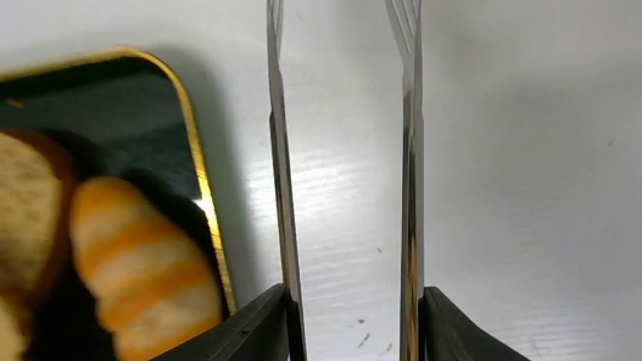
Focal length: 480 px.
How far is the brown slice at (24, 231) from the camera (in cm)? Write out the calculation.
Real size ≈ 8.2 cm
Edge pixels: (24, 132), (24, 289)
Size in pixels = 289 − 132 = 157 px
Depth = focal length × real size / size in pixels = 480 × 8.2 / 157 = 25.1 cm
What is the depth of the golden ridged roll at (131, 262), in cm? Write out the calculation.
Real size ≈ 5.5 cm
Edge pixels: (87, 285), (186, 236)
Size in pixels = √((186 − 87)² + (285 − 236)²) = 110 px
Depth = focal length × real size / size in pixels = 480 × 5.5 / 110 = 24.0 cm
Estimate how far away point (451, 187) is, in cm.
24.6
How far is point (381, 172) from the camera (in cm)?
24.8
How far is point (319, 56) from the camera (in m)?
0.24
